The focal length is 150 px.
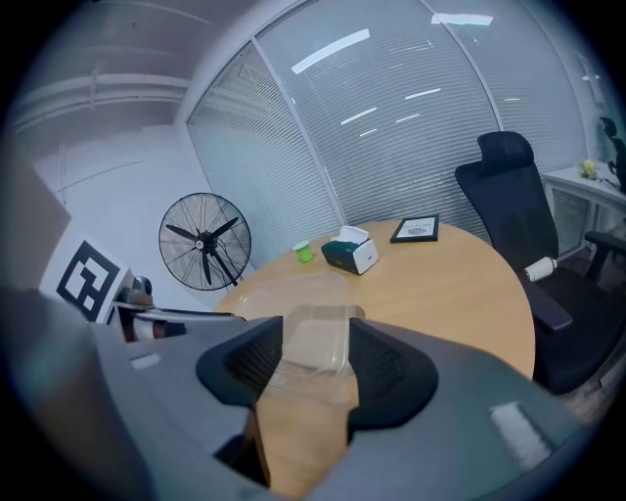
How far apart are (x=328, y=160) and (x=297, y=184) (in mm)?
245

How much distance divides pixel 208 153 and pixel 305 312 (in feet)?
5.166

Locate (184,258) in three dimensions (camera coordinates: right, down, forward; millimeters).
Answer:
(-993, 83, 906)

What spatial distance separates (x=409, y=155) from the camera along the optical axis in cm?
61.9

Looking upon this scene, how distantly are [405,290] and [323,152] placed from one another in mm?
831

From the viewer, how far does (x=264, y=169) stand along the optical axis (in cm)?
94.6

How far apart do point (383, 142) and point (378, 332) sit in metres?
0.889

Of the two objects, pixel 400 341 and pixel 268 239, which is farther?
pixel 268 239

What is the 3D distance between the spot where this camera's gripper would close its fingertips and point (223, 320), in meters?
0.079

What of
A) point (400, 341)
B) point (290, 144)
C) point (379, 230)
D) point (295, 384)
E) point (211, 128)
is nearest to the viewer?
point (400, 341)

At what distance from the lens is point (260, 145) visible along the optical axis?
2.854ft

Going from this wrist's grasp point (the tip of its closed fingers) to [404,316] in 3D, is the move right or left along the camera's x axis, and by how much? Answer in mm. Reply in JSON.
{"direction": "right", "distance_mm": 163}

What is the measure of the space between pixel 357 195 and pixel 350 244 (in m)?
0.546

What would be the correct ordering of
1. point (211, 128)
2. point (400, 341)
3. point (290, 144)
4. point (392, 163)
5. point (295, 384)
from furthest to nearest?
1. point (211, 128)
2. point (290, 144)
3. point (392, 163)
4. point (295, 384)
5. point (400, 341)

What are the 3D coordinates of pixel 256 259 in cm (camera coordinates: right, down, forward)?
(-57.9, 11.8, 140.3)

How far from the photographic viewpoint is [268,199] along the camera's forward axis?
3.429 feet

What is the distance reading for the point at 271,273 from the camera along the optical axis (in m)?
0.672

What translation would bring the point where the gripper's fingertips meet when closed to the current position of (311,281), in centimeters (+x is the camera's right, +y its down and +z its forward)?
(-0.5, 5.4, 35.9)

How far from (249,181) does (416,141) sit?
1119 millimetres

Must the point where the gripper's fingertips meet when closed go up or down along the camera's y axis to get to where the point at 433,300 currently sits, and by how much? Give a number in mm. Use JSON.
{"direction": "down", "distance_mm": 43}

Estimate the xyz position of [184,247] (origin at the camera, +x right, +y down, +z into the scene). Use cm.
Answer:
(-98.4, -0.6, 89.9)

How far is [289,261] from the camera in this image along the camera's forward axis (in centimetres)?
71.6

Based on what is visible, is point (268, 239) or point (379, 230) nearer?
point (379, 230)

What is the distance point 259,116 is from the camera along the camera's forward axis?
0.772 m

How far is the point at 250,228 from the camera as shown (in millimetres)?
1245

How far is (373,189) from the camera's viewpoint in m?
0.774

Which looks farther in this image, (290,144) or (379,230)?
(290,144)
